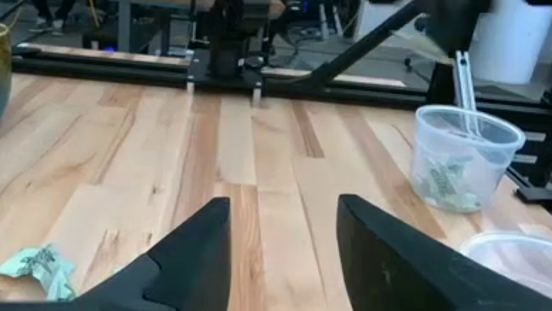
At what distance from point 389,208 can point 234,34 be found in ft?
1.216

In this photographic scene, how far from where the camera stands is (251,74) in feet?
2.431

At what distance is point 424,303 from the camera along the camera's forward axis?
6.8cm

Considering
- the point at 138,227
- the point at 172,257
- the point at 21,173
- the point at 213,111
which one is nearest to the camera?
the point at 172,257

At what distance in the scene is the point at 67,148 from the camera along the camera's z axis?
0.496 m

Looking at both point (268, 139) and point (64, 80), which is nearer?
point (268, 139)

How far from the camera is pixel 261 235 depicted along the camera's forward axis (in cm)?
40.1

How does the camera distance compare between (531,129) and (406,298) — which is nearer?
(406,298)

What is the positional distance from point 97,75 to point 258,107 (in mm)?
270

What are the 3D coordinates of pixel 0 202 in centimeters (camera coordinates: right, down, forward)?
(-24.0, 4.1, 38.5)

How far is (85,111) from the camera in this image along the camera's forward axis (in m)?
0.597

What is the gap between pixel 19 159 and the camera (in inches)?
18.01

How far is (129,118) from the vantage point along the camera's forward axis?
598 millimetres

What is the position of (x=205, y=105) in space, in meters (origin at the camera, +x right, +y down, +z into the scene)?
(-0.108, -0.075, 0.685)

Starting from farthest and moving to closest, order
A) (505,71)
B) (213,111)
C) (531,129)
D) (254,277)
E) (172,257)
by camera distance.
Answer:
(505,71) → (531,129) → (213,111) → (254,277) → (172,257)

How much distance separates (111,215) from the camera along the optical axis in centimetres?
39.0

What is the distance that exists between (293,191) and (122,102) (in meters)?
0.306

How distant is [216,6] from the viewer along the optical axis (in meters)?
0.693

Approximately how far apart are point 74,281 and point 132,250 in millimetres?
51

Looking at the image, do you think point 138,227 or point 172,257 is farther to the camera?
point 138,227

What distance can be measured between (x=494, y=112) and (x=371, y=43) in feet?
0.873

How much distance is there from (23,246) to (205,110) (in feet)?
1.201

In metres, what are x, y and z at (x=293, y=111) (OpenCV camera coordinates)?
(0.025, -0.069, 0.715)
